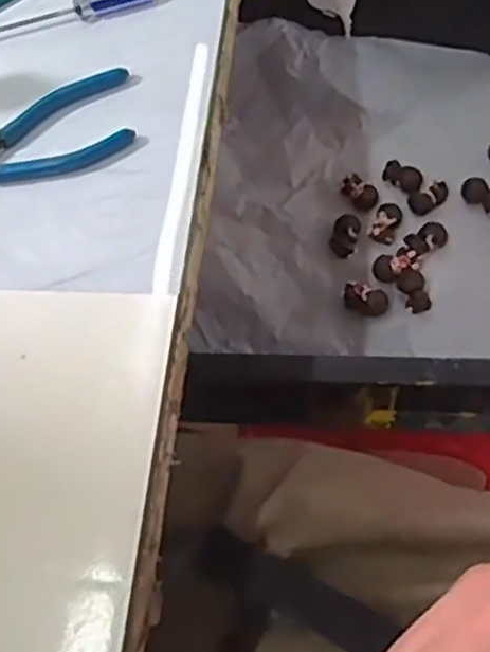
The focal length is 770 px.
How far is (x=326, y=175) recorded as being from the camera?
76.4cm

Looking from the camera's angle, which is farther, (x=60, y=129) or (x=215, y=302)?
(x=215, y=302)

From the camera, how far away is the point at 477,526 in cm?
42.6

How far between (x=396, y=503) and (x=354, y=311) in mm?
284

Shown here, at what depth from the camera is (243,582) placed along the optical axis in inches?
16.46

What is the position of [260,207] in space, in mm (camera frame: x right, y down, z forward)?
(15, -117, 749)

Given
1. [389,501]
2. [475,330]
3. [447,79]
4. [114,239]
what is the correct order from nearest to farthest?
[114,239], [389,501], [475,330], [447,79]

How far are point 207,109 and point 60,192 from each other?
0.10 m

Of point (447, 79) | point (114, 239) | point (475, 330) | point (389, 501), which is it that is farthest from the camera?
point (447, 79)

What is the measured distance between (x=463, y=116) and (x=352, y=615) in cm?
52.0

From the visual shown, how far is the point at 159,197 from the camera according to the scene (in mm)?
406

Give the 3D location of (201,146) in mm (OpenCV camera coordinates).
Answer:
(-24, -101, 422)

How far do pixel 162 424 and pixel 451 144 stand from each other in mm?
518

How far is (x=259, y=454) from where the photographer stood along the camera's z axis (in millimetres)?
481

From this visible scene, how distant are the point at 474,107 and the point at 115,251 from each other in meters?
0.49

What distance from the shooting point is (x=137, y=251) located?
0.39 m

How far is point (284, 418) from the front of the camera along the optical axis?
2.041 ft

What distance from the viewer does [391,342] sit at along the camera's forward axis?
0.68m

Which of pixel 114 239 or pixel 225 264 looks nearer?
pixel 114 239

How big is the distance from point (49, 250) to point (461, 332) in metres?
0.41

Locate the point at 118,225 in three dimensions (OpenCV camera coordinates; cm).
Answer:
(-6.7, -5.3, 40.0)

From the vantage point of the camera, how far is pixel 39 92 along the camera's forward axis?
1.465 feet

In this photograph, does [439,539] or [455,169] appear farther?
[455,169]
